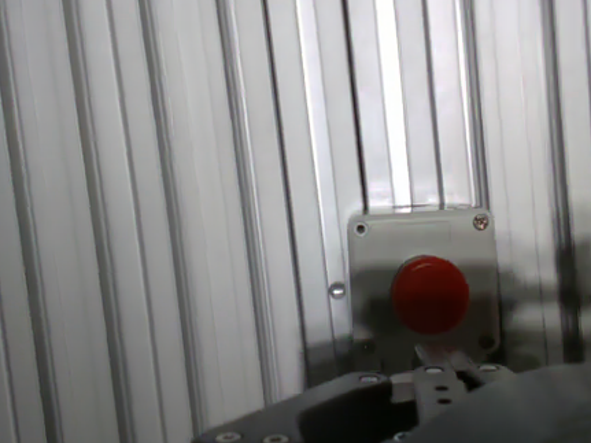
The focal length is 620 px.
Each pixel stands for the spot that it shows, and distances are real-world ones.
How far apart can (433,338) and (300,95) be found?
0.16m

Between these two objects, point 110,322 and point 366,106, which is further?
point 110,322

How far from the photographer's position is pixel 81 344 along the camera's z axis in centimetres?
38.5

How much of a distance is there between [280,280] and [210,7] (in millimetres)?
164

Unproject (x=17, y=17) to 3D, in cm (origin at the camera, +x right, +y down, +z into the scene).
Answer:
(-16.2, -11.9, 37.3)

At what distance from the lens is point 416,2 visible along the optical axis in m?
0.35

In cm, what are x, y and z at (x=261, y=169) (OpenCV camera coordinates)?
(-2.0, -3.1, 36.8)

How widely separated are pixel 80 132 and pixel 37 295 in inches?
3.99

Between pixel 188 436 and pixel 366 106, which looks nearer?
pixel 366 106

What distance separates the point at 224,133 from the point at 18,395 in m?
0.20

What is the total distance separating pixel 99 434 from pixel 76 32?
239mm

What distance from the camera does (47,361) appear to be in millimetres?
387

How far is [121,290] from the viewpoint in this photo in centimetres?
38.1

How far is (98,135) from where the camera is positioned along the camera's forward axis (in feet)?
1.23

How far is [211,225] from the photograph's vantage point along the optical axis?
374mm

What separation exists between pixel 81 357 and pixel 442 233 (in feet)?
0.76

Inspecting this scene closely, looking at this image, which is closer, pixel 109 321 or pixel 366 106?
pixel 366 106

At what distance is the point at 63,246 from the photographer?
38.2cm

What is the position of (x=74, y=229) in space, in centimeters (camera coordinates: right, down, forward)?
(-13.1, 0.5, 38.1)

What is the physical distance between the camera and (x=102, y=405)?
38.5cm

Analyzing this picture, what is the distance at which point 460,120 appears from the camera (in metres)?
0.35
